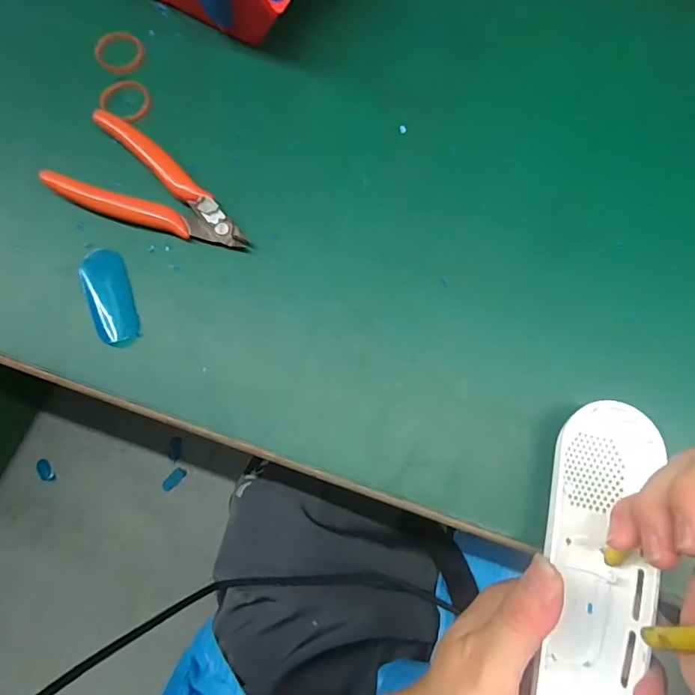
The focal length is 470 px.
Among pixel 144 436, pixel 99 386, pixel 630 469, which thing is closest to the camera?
pixel 630 469

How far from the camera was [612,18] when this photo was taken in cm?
30.2

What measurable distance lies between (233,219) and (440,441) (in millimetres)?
171

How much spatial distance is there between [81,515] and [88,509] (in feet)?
0.072

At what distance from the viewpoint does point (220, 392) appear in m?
0.255

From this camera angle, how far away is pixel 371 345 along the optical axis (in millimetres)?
262

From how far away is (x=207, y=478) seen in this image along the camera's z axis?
3.299 feet

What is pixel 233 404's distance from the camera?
0.835 ft

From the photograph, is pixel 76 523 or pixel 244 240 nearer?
pixel 244 240

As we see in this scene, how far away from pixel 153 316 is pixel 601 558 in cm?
26.5

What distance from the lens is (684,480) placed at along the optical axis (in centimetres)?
17.9

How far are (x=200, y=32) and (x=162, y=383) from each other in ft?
0.753

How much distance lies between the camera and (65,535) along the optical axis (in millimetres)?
1004

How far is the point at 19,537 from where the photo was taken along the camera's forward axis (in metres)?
0.993

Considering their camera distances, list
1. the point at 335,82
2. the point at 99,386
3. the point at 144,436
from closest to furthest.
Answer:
1. the point at 99,386
2. the point at 335,82
3. the point at 144,436

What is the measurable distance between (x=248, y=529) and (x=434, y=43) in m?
0.407

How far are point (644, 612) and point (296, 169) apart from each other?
0.293 metres

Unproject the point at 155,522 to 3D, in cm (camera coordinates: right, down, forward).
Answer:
(-40.0, 36.4, 97.0)

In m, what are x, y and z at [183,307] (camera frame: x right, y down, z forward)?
(-0.093, -0.023, 0.264)

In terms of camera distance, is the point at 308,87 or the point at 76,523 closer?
the point at 308,87

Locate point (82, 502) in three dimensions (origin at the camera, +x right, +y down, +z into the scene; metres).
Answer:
(-0.581, 0.339, 1.022)

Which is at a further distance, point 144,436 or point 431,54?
point 144,436

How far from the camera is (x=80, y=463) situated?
3.354ft
